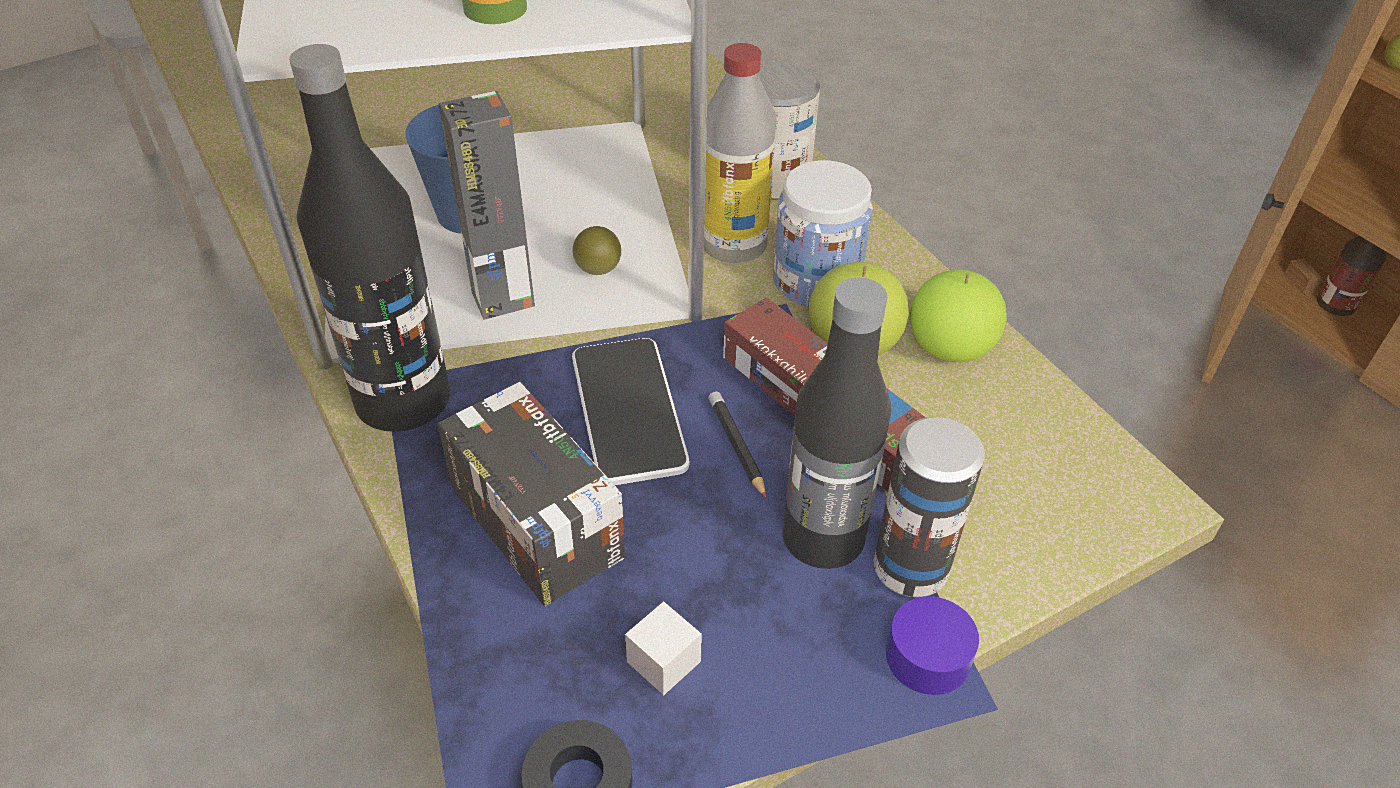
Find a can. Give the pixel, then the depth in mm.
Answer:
(927, 505), 707 mm

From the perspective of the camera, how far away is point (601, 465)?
2.792ft

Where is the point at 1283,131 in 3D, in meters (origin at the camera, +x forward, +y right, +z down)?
(2.553, 1.312, -0.590)

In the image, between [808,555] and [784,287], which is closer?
[808,555]

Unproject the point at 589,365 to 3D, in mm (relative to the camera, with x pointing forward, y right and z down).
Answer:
(923, -90, -23)

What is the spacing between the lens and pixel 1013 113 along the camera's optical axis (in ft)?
8.491

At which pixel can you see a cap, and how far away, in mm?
[932, 645], 725 mm

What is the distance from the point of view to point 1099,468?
86.7 cm

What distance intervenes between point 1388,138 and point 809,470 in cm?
178.1

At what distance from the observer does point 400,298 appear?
0.796 m

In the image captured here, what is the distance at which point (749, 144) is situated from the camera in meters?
0.937

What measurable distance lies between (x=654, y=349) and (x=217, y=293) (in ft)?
4.870

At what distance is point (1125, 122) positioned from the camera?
2.569m

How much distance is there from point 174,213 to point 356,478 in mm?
1708

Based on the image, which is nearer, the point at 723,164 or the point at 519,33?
the point at 519,33

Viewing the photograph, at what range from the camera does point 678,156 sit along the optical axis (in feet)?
3.740

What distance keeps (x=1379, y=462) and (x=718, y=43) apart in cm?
171.0

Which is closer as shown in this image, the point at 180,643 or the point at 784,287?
the point at 784,287

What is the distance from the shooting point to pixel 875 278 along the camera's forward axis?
0.902m
